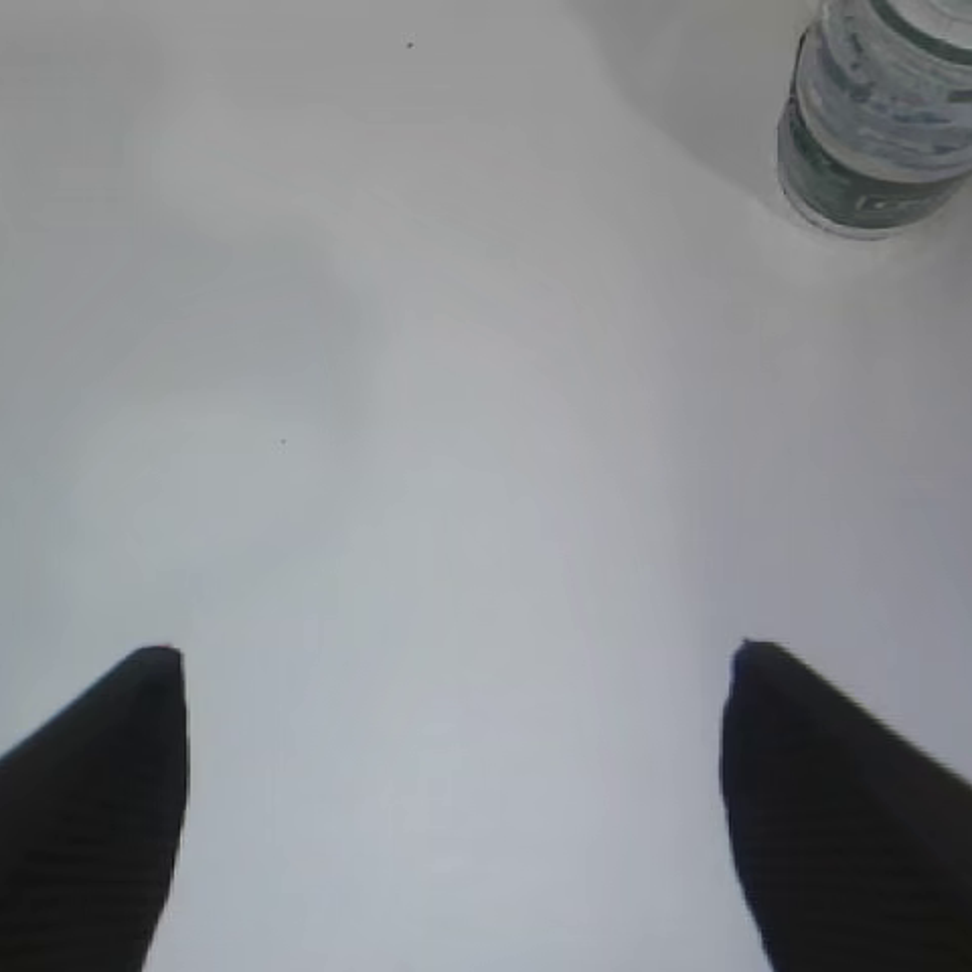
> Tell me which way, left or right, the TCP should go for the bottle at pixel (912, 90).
right
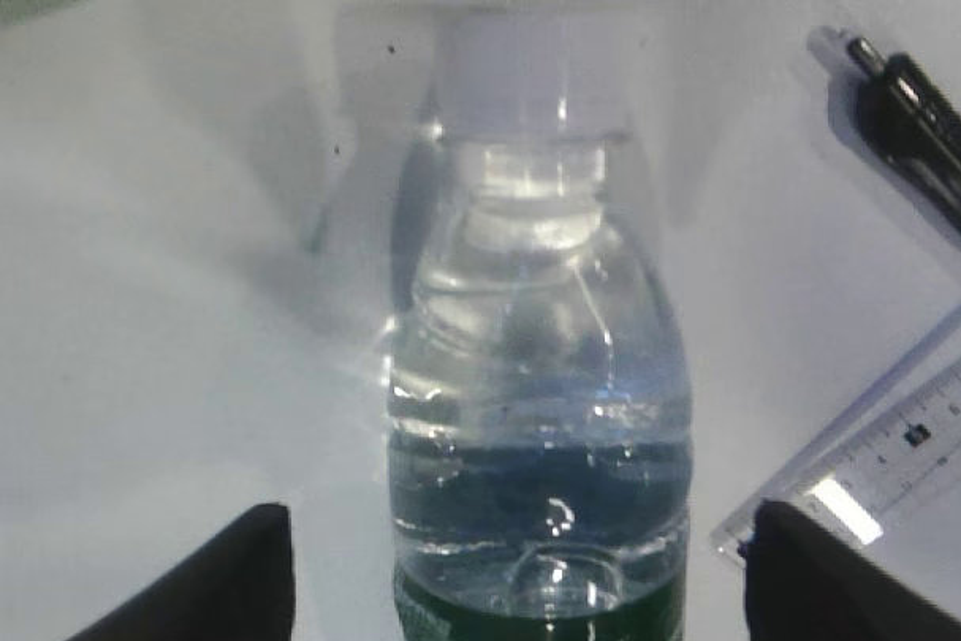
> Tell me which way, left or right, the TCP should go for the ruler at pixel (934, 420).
right
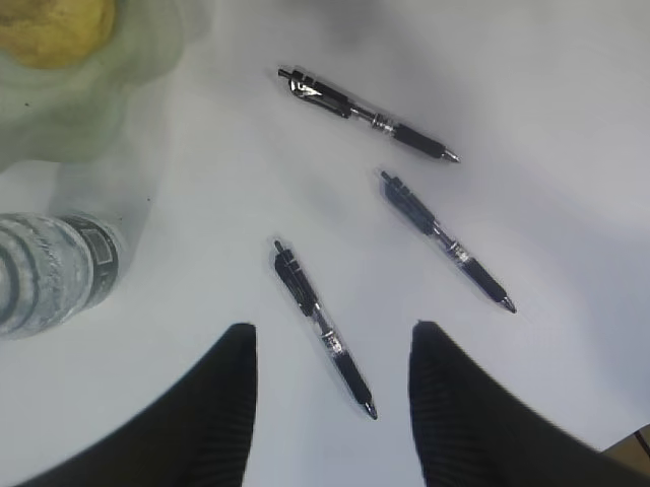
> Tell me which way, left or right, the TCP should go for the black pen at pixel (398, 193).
right
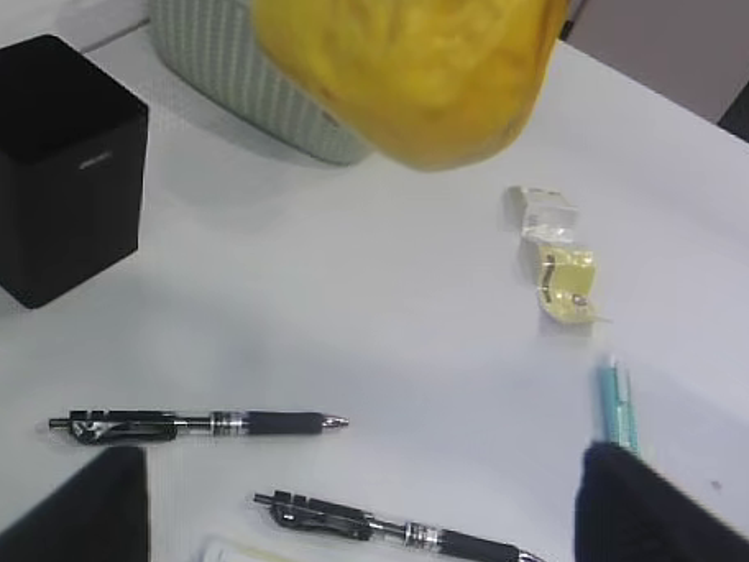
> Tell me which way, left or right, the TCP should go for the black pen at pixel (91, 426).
left
